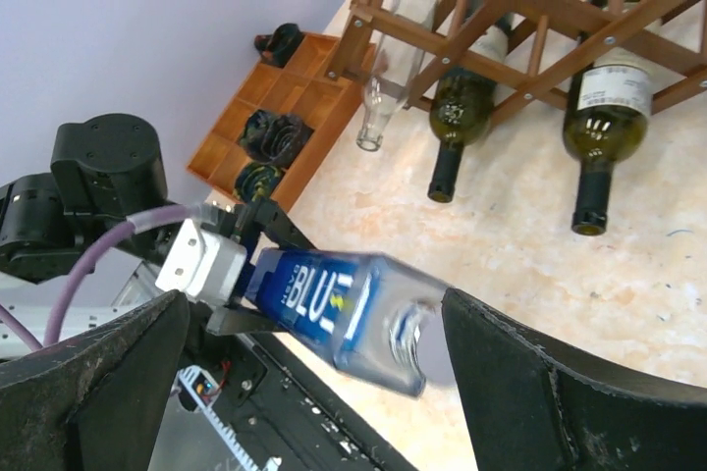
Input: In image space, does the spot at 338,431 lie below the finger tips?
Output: Yes
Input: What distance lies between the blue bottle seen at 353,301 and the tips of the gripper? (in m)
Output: 0.063 m
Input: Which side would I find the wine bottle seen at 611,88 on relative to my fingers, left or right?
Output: Right
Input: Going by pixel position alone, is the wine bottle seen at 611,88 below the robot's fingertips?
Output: No
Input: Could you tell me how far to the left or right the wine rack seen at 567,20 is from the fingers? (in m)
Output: Right: 0.224 m
